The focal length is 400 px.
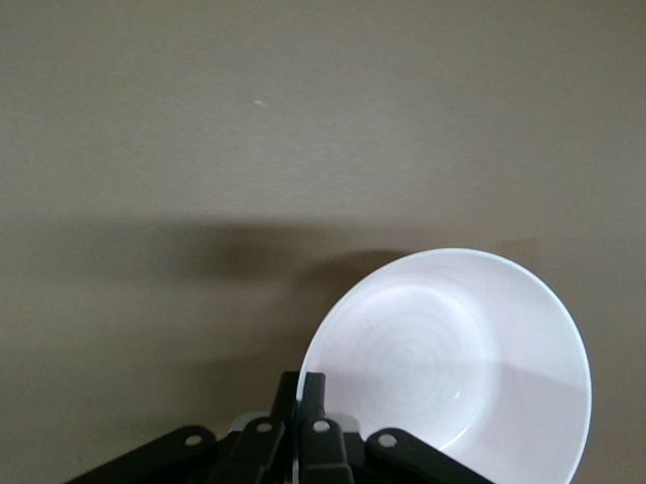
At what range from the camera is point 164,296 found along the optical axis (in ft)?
0.642

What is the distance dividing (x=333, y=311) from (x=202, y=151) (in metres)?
0.102

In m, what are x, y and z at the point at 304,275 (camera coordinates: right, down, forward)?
(-0.009, 0.017, 0.201)

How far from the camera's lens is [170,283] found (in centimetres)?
19.6

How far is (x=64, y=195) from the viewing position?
0.615 feet

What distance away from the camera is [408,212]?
20.4 centimetres

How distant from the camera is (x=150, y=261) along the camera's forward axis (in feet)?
0.636

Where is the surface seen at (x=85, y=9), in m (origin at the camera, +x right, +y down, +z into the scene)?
(-0.107, -0.105, 0.181)

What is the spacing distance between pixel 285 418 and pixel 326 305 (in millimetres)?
82

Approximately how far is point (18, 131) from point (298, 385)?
170 mm

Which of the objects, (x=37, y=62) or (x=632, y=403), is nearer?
(x=37, y=62)

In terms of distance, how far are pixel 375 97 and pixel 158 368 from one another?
0.172 meters

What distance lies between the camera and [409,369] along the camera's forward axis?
18.2cm

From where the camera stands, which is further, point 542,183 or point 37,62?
point 542,183

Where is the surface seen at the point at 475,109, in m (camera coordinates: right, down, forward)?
(0.077, -0.067, 0.202)

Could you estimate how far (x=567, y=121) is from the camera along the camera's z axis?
0.678 feet

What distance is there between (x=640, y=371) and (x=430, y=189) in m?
0.162

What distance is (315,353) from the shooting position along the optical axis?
0.173m

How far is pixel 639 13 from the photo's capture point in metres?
0.205

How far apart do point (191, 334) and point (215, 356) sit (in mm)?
16
